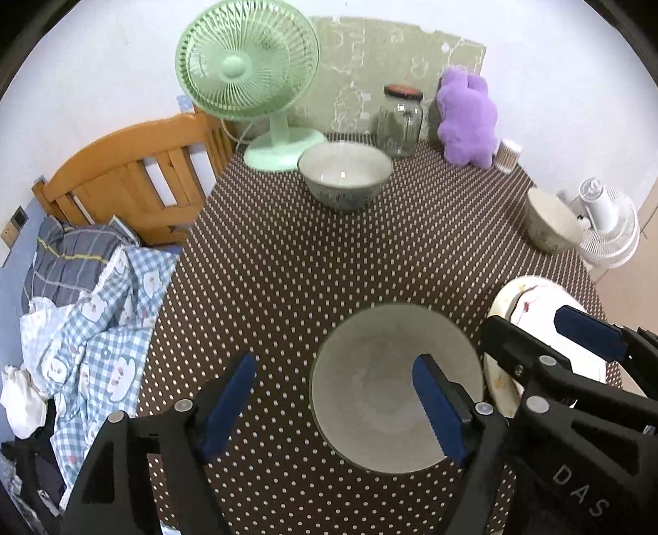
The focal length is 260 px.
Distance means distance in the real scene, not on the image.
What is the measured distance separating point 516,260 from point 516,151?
0.995 ft

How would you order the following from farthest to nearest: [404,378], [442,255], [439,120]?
1. [439,120]
2. [442,255]
3. [404,378]

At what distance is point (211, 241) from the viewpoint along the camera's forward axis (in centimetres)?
33.5

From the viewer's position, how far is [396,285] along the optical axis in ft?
0.940

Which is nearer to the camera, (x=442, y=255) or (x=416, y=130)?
(x=442, y=255)

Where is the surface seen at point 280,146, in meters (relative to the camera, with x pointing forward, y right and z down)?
(0.451, -0.093, -0.235)

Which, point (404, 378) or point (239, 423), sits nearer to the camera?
point (404, 378)

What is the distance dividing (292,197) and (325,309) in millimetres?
199

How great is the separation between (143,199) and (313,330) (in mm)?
733

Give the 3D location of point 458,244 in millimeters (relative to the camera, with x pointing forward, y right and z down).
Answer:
(326, 180, -35)

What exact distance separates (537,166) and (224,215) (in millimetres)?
828

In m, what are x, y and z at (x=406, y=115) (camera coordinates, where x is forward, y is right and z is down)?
(0.376, 0.133, -0.267)

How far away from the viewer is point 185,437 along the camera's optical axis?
0.053 meters

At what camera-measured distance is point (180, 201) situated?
65.7 cm

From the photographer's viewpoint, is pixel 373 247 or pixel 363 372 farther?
pixel 373 247

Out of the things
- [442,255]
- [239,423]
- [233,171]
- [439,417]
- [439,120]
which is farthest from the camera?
[439,120]

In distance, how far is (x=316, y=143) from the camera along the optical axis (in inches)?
18.24

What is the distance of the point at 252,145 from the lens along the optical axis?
1.529 ft

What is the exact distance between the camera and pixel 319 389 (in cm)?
15.4

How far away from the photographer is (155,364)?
0.228 metres

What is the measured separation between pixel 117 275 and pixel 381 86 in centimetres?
83.2

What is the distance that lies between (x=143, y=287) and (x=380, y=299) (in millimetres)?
696

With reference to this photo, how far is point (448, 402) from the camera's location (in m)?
0.073
